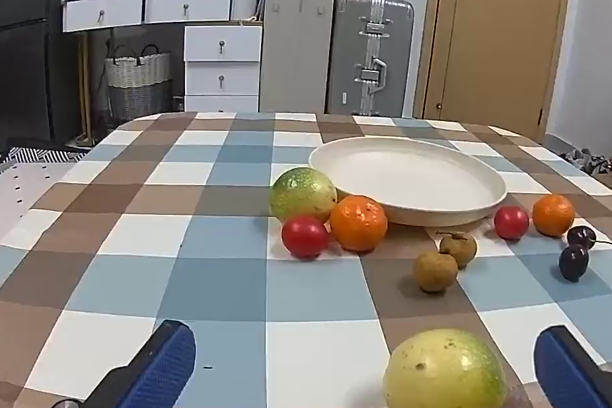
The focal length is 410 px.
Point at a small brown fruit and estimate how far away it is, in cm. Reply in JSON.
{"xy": [434, 271], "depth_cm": 25.2}
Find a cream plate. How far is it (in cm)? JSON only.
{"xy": [427, 184], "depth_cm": 42.8}
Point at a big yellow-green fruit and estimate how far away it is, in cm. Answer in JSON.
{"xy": [445, 381], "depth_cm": 14.3}
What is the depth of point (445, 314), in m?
0.246
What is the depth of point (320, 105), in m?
1.785
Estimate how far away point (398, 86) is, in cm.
176.3
